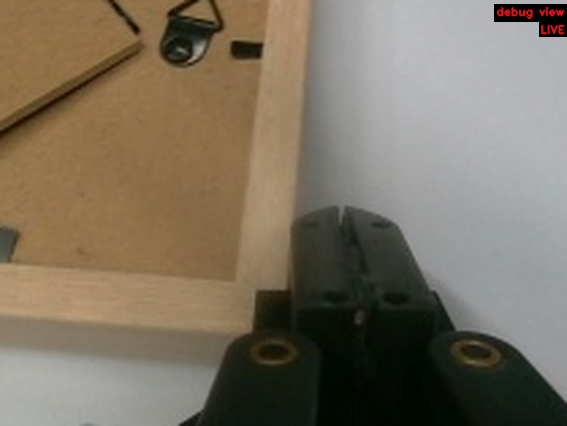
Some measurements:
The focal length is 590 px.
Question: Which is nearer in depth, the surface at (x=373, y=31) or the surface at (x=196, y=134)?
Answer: surface at (x=196, y=134)

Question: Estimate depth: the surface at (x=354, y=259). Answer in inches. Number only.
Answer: 3.3

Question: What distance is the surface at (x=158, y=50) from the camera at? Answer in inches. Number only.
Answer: 4.7

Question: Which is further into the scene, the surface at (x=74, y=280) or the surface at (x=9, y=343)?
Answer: surface at (x=9, y=343)

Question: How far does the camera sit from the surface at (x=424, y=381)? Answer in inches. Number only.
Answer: 2.8

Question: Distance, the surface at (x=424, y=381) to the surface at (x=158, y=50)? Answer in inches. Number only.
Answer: 3.3

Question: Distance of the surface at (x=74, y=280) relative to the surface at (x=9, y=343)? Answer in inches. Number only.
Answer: 1.7

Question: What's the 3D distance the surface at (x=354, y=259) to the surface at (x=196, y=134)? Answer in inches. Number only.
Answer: 1.6

